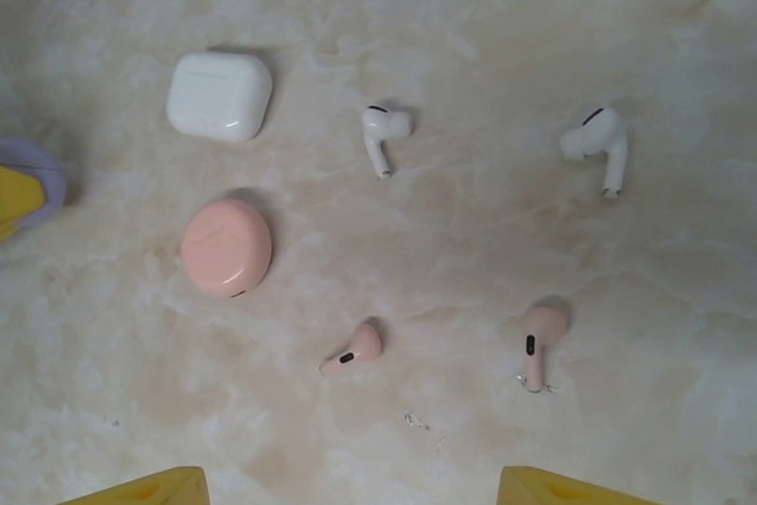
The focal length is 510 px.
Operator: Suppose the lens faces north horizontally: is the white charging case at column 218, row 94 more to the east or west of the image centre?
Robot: West
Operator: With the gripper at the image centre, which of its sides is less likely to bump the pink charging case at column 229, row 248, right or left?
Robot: Right
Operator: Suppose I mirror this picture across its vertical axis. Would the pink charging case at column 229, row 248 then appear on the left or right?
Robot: Right
